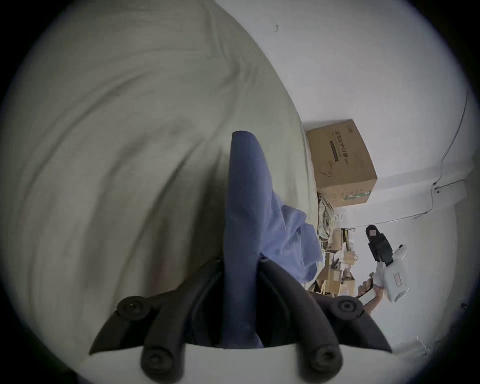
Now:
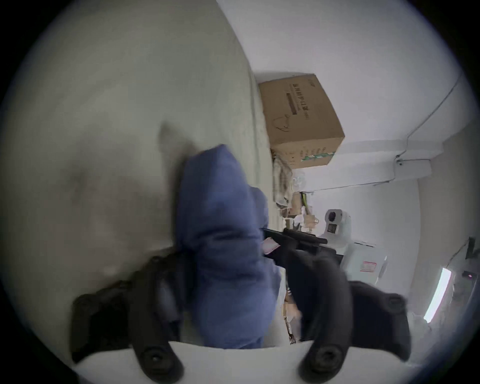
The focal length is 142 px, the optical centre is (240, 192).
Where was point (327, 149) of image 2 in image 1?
[363, 189]
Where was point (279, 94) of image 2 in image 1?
[323, 142]
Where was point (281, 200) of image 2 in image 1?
[323, 234]
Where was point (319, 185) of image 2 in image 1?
[361, 222]
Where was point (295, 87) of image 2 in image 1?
[336, 134]
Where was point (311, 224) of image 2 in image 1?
[351, 261]
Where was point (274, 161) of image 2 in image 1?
[319, 202]
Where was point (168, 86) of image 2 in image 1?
[286, 185]
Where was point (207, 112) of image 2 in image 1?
[293, 190]
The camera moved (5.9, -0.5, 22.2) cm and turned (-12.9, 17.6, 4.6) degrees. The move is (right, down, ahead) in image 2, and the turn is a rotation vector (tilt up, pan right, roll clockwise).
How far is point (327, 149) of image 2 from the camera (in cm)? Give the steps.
Same point in image 1: (363, 189)
Lens distortion: too large to triangulate
Estimated depth ≈ 83.4 cm
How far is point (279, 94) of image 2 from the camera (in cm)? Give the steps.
Same point in image 1: (323, 142)
Lens distortion: too large to triangulate
Estimated depth ≈ 84.2 cm
